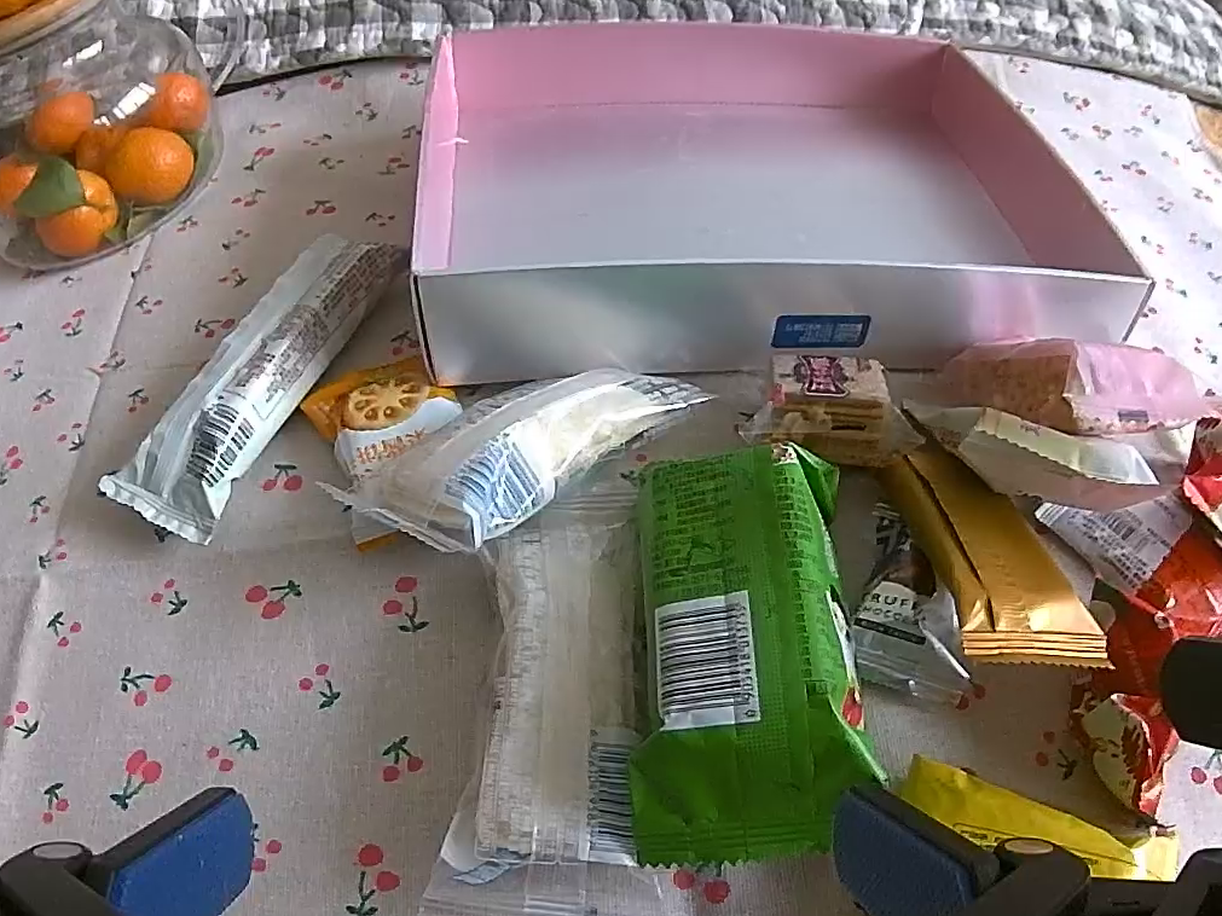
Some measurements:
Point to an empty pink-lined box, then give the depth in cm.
(781, 314), 26 centimetres
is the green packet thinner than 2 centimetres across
no
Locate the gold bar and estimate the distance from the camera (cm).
(998, 562), 20 centimetres
